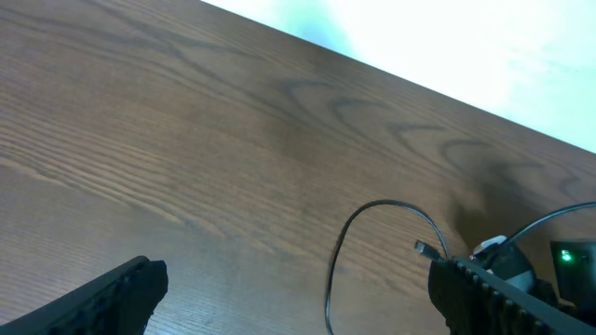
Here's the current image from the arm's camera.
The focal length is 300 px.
Pixel [435, 131] vs pixel [108, 288], which is nearer the lens? Answer: pixel [108, 288]
Work out how far pixel [357, 165] is from the camera's viewpoint. Answer in cm. Digits only. Answer: 48.6
Estimate depth: pixel [17, 281]. Answer in cm. Digits only. Answer: 36.8
Depth estimate for pixel [326, 119], please. Answer in cm. Digits only. Answer: 49.6
Guess how far pixel [319, 93] is from the lens. Answer in cm. Digits only. Answer: 50.5
Give me the range from the camera to pixel [534, 179]. Answer in cm. Digits only. Answer: 54.1
